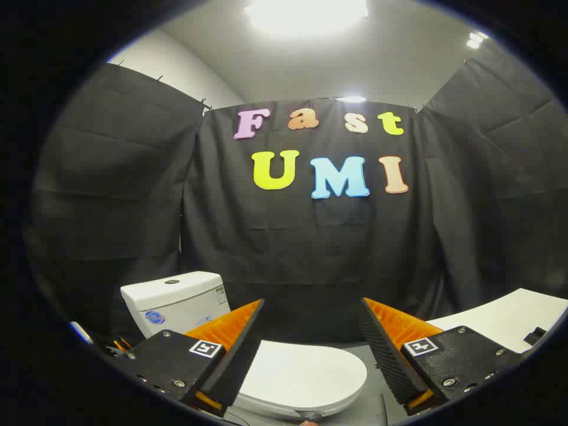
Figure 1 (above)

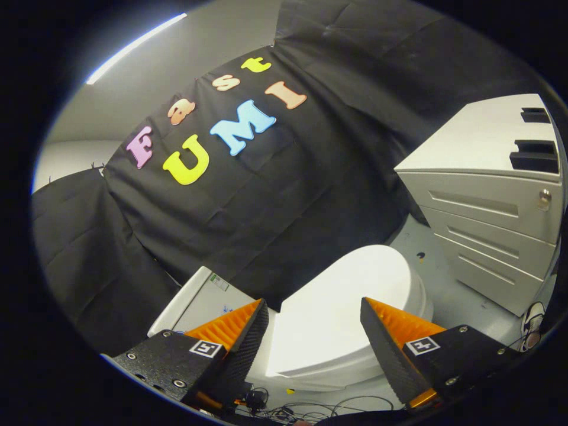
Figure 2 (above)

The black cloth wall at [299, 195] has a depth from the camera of 1.141 metres.
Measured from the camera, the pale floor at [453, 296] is 0.464 metres away.
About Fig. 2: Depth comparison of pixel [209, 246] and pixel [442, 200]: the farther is pixel [209, 246].
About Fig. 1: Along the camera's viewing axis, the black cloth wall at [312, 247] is 1.107 metres out.
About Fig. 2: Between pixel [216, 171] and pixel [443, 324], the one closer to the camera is pixel [443, 324].
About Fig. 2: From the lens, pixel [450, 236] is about 0.360 metres away.
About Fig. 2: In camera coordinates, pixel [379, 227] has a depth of 1.184 metres.
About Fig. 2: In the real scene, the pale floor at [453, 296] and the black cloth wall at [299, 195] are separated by 1.037 metres, point to point.
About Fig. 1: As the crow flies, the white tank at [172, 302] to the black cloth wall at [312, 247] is 0.859 metres.
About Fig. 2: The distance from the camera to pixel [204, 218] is 1.113 metres.
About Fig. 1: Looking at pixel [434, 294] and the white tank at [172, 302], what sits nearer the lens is the white tank at [172, 302].
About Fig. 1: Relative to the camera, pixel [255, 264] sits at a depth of 1.148 metres.
